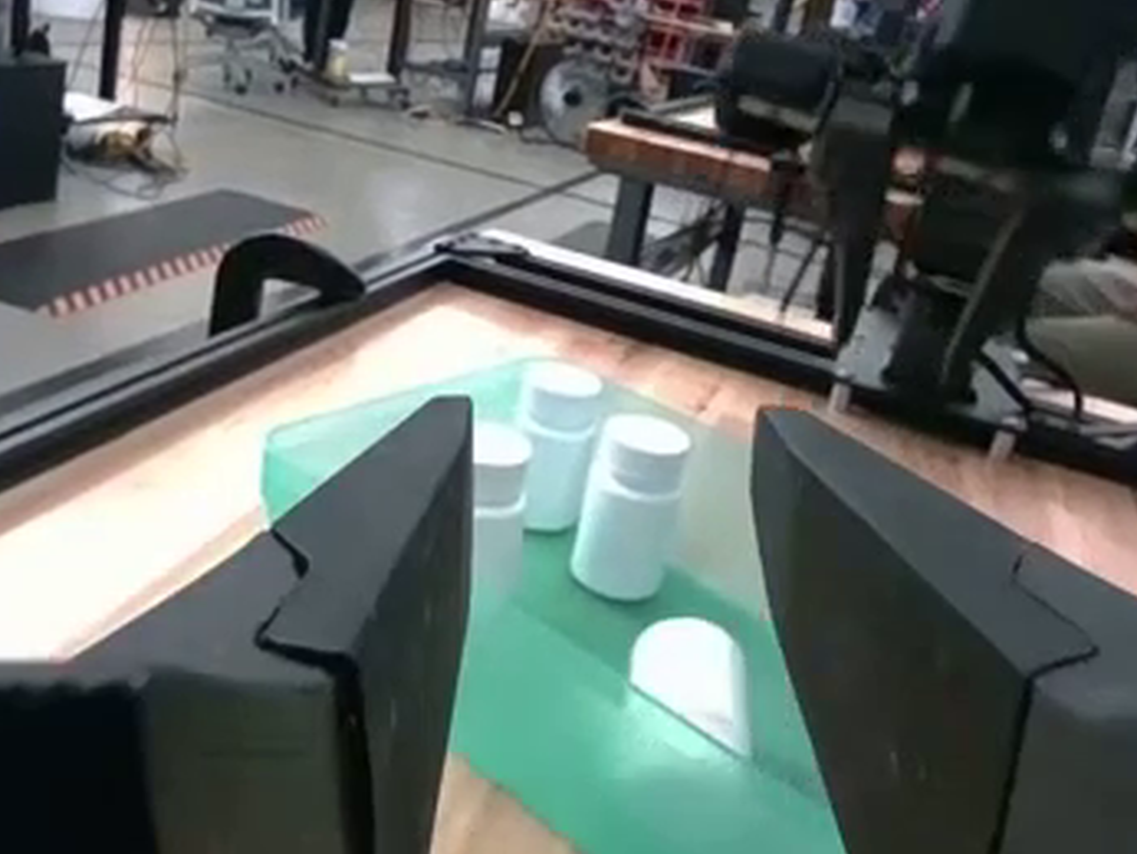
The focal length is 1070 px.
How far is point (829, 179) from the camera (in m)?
0.386
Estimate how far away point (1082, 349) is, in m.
1.457
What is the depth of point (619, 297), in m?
0.864
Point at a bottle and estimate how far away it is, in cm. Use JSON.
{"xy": [642, 451], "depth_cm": 44.8}
